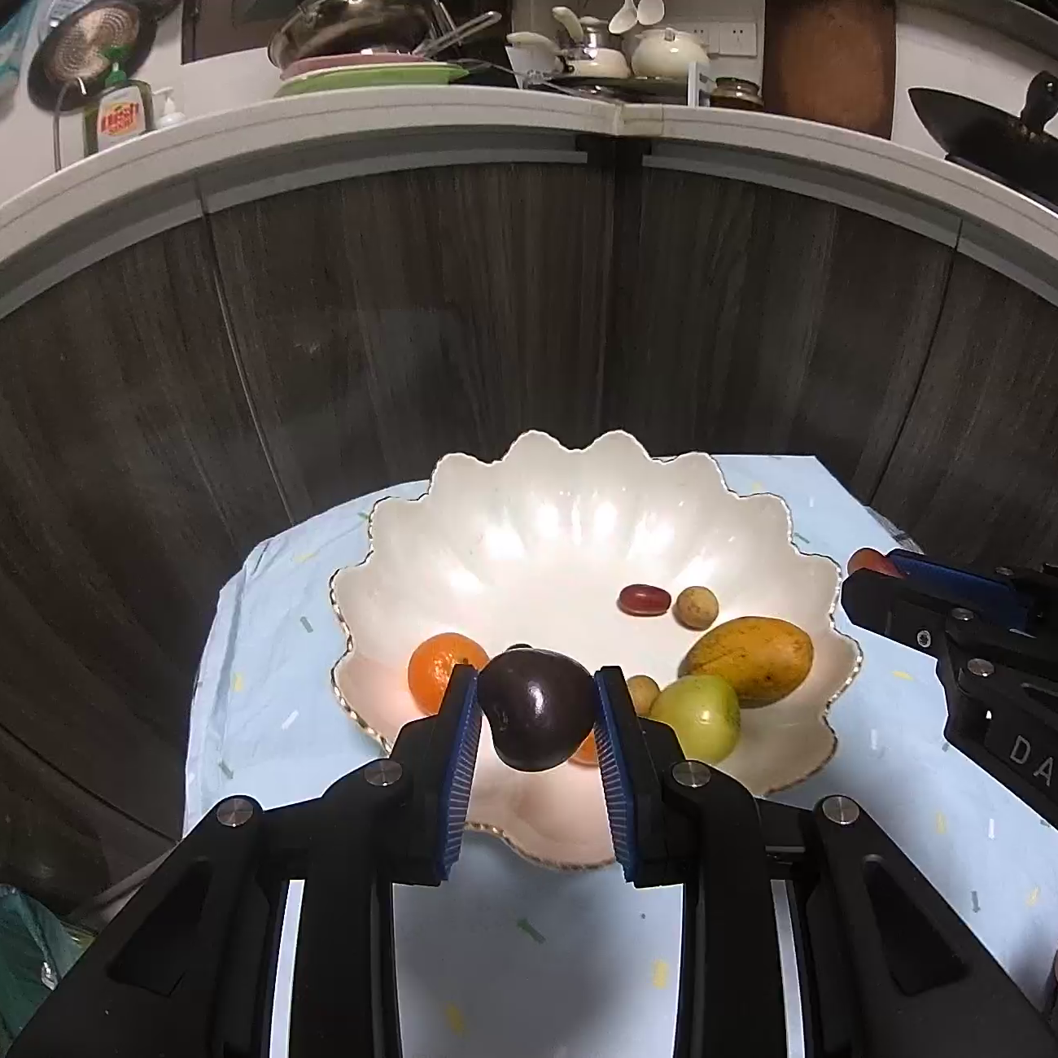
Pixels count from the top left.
Input: Planning a pinch grasp: is the dark purple plum seen at [536, 709] narrower than the 35 mm finger gap?
A) Yes
B) No
Output: A
Input: need distance the small tan fruit seen at [697, 607] to the small red fruit seen at [644, 601]
A) 14 mm
B) 21 mm
C) 33 mm
D) 9 mm
Output: C
Input: Of the green apple seen at [697, 714] and the small red fruit seen at [644, 601], which sits deeper in the scene?
A) the green apple
B) the small red fruit
Output: B
Input: closest to cam between the mango seen at [752, 657] and the scalloped white bowl seen at [583, 522]?
A) the scalloped white bowl
B) the mango
Output: B
